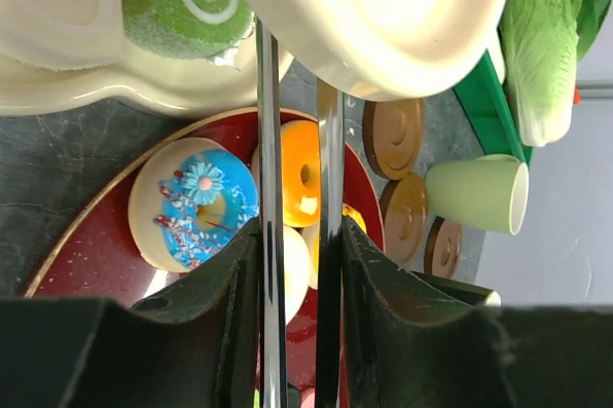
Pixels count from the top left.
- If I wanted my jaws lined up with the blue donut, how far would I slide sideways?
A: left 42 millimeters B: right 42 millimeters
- A
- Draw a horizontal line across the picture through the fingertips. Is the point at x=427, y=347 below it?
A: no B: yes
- B
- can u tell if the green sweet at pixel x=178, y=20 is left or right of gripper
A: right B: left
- B
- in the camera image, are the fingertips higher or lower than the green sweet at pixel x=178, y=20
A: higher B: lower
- B
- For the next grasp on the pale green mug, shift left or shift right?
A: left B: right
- B
